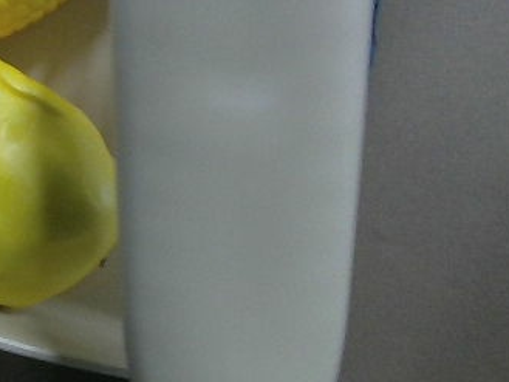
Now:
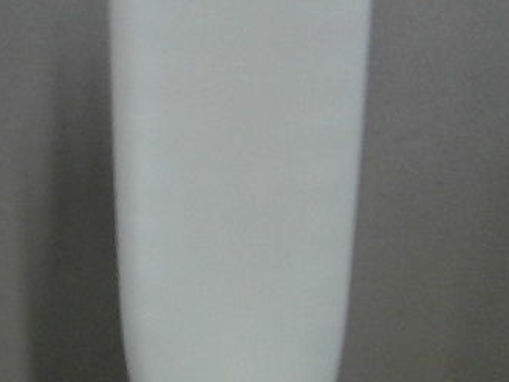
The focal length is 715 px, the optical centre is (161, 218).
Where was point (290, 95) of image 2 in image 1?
moved
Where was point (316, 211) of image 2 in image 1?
moved
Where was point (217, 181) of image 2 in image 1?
moved
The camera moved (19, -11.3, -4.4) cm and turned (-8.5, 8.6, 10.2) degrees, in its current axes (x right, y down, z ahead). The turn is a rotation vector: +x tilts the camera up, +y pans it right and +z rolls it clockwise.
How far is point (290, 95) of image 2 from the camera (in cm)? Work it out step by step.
Same point in image 1: it moved, so can't triangulate
Estimated depth ≈ 10.6 cm
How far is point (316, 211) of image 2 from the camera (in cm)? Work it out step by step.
Same point in image 1: it moved, so can't triangulate
Estimated depth ≈ 11.1 cm
